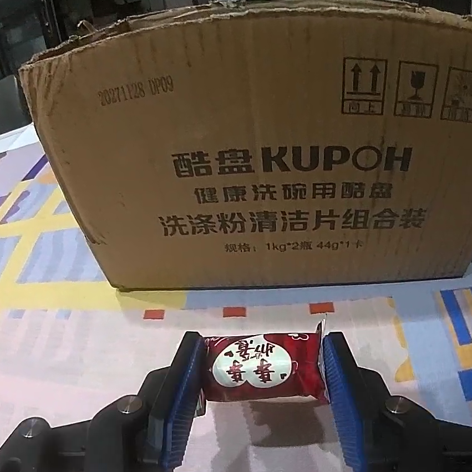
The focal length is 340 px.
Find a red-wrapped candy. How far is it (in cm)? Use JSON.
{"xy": [268, 364], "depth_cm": 10.6}
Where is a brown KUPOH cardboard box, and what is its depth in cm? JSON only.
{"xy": [299, 141], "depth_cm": 13.1}
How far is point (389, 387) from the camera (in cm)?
15.4
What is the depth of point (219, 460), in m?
0.135
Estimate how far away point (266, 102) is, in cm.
12.0
